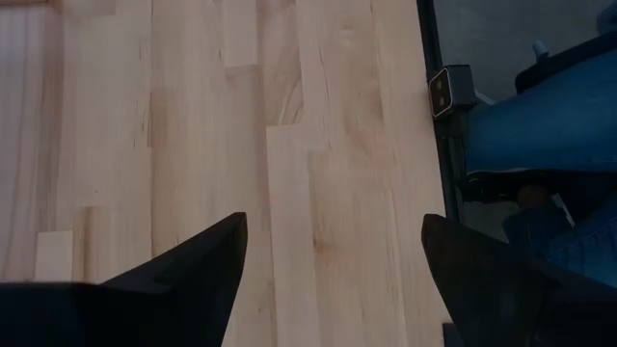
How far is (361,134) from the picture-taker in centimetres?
36.7

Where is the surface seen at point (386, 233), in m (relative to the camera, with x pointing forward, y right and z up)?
(0.350, 0.085, -0.064)

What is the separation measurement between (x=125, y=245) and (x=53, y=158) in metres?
0.140

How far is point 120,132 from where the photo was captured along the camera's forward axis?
372 millimetres

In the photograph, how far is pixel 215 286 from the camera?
0.257 feet

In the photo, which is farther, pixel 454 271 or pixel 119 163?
pixel 119 163

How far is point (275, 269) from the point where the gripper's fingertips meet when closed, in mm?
256

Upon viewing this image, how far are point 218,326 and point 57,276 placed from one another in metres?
0.380

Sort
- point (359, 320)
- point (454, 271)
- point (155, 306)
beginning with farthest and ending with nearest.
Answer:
point (359, 320)
point (454, 271)
point (155, 306)

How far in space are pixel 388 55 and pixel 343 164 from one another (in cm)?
14.7

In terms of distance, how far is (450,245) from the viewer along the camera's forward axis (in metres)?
0.088

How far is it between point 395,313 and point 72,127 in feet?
1.428

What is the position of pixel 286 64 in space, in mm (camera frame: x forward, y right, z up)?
(381, -29, 137)

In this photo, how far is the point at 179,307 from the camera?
6.2 centimetres

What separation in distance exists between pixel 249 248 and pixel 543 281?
1.039 ft

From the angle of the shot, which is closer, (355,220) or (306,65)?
(355,220)

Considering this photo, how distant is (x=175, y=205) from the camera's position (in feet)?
1.175

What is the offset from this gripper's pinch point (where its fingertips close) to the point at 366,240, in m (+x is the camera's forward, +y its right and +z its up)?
(0.240, 0.053, -0.053)

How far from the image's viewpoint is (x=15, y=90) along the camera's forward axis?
0.382 meters

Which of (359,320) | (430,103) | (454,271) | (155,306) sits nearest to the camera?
(155,306)

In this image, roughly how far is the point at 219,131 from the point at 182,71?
0.298ft

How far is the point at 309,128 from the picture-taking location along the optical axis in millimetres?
369

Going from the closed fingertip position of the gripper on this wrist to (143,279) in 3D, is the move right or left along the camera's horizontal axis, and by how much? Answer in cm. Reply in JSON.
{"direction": "left", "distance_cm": 4.3}

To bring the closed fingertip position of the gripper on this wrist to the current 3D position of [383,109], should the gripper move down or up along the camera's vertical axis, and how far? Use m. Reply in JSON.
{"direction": "up", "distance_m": 0.099}

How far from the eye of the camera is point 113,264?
1.147 ft

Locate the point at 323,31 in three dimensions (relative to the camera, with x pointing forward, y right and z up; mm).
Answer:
(386, 16, 180)

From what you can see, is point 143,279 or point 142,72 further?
point 142,72
